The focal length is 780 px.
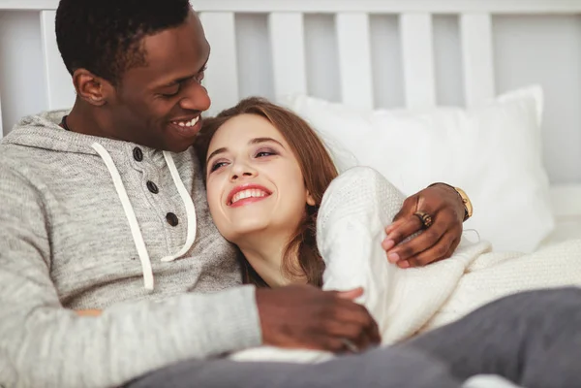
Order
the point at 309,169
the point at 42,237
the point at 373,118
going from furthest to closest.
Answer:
the point at 373,118 → the point at 309,169 → the point at 42,237

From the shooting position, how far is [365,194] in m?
1.19

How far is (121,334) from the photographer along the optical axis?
92 cm

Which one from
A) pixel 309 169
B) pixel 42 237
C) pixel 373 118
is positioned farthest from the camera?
pixel 373 118

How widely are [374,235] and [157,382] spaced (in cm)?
40

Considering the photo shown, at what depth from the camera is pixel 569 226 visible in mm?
1892

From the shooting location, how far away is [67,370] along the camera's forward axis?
912mm

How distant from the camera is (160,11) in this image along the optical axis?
1.20 meters

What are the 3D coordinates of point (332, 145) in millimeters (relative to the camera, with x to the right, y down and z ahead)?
(84, -98, 1565)

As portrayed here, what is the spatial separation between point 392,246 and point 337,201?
114 millimetres

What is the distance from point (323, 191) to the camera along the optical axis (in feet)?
4.57

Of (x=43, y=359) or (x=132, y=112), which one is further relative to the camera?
(x=132, y=112)

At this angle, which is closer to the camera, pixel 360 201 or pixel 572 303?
pixel 572 303

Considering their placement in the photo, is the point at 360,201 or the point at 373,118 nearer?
the point at 360,201

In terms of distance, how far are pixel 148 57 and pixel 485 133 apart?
82 centimetres

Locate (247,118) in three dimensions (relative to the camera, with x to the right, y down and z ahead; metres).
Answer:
(-0.08, -0.13, 1.41)

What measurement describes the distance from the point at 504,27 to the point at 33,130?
1.32 metres

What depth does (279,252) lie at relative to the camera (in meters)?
1.35

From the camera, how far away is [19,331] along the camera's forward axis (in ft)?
3.10

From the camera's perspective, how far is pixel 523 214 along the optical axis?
5.44ft

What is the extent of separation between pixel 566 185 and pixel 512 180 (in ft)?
1.21

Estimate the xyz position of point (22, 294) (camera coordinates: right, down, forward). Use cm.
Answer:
(-33, 12, 97)

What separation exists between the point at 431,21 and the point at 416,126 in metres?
0.41
